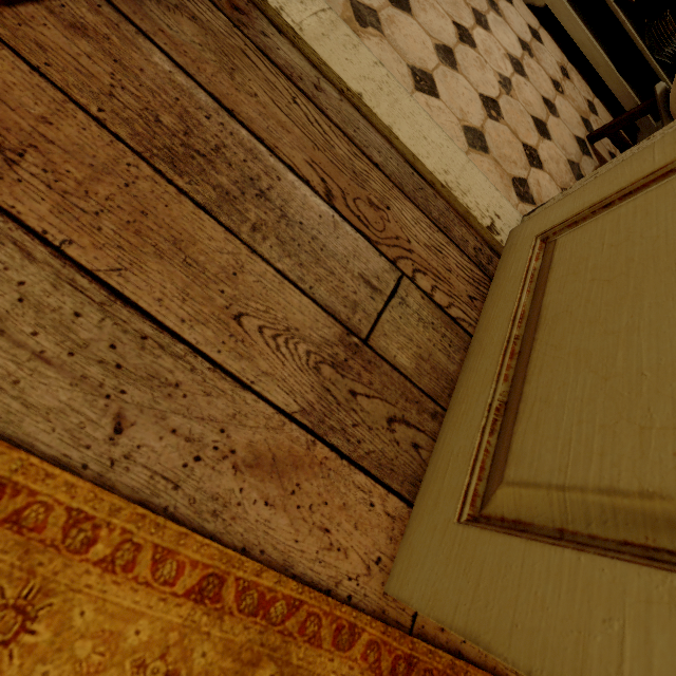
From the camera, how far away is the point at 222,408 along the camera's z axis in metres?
0.59

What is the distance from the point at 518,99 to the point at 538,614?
197 cm

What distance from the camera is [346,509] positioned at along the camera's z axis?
0.64 m

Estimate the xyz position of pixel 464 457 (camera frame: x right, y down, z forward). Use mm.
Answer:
(243, 231, 651)

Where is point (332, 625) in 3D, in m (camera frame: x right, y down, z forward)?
(-0.01, 0.47, 0.56)

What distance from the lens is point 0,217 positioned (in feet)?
1.68

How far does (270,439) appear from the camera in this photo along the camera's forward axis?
609 mm

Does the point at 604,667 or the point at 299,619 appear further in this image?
the point at 299,619

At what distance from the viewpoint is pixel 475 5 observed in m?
1.67

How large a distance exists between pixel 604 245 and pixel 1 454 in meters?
1.10

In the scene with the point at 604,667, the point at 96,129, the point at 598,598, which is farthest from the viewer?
the point at 96,129

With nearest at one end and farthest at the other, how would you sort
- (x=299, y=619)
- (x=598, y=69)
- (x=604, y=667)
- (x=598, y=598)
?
(x=604, y=667) < (x=598, y=598) < (x=299, y=619) < (x=598, y=69)

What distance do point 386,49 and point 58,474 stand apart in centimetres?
148

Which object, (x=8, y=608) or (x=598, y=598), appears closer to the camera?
(x=598, y=598)

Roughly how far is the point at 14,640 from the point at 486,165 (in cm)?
162

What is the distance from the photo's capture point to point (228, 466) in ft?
1.85

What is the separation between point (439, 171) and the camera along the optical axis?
106 cm

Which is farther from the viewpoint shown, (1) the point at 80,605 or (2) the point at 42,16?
(2) the point at 42,16

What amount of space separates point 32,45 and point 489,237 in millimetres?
1173

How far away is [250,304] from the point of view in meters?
0.66

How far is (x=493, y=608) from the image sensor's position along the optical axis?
0.44 metres

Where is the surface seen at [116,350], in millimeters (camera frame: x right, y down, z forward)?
(-351, 19, 536)

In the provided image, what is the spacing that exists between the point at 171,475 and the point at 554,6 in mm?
3067
